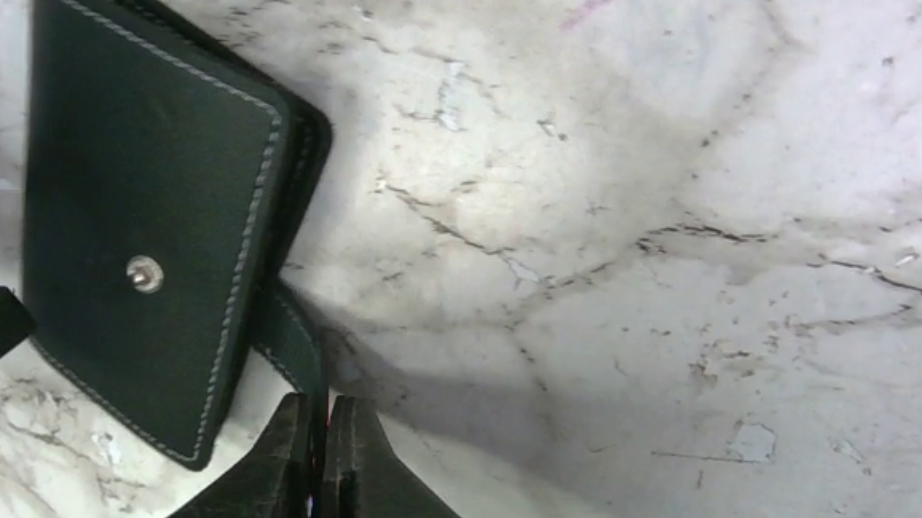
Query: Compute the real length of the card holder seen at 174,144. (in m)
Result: It measures roughly 0.108 m.
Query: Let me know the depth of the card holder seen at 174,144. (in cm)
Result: That's 14.0 cm.
